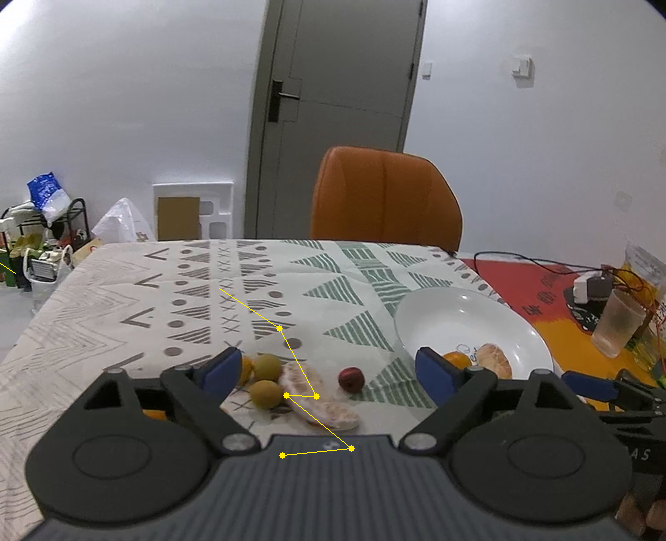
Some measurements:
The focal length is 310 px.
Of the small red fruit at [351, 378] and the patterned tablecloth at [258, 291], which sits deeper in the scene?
patterned tablecloth
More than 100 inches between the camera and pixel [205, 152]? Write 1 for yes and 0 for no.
0
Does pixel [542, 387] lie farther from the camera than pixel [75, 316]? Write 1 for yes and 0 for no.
0
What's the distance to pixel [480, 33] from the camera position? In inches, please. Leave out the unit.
36.6
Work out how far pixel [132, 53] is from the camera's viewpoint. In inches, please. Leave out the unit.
41.0
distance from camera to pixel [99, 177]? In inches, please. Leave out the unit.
52.1
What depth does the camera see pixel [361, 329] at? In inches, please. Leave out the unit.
14.1
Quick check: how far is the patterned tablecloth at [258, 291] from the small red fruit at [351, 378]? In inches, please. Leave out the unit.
7.2
